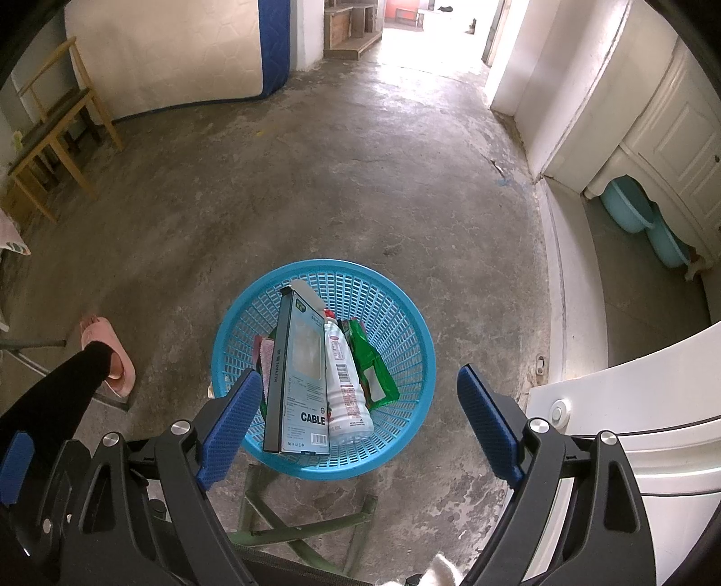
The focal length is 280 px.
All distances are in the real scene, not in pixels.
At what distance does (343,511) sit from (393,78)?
172.3 centimetres

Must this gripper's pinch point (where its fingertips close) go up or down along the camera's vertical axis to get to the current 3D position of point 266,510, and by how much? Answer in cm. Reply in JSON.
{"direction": "down", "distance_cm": 31.8}

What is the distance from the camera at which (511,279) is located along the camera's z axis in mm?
623

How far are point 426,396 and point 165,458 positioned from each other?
0.932 ft

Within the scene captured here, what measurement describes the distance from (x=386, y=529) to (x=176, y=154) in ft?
4.272

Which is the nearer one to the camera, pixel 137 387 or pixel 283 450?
pixel 283 450

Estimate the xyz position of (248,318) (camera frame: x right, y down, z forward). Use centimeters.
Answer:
(-14.0, 2.5, 33.7)

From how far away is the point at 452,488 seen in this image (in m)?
0.415

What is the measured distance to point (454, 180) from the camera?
2.512ft

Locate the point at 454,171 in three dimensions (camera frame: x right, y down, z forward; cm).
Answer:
(30.5, -40.6, 78.4)

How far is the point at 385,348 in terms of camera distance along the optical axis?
0.393 metres

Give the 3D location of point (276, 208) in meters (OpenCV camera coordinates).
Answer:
(-0.212, -0.234, 0.675)

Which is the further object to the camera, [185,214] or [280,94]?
[280,94]

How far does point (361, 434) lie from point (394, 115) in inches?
42.69

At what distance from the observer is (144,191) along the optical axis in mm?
713

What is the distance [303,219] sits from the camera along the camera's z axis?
0.663 m

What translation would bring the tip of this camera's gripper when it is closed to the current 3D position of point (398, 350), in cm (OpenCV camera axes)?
(5.2, 3.3, 23.7)

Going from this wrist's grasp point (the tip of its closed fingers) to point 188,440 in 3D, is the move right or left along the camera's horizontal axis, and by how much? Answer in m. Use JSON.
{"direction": "left", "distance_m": 0.055}

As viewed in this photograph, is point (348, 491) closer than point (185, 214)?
Yes

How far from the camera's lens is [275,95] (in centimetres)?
98.0

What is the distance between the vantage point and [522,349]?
21.54 inches

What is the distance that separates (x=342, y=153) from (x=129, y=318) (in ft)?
2.547

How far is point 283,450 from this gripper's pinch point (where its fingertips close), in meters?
0.148

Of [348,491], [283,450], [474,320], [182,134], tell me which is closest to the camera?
[283,450]

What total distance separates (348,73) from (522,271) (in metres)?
1.326

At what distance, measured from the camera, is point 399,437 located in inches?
10.49

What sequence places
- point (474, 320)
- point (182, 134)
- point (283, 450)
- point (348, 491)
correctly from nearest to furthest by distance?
point (283, 450)
point (348, 491)
point (474, 320)
point (182, 134)
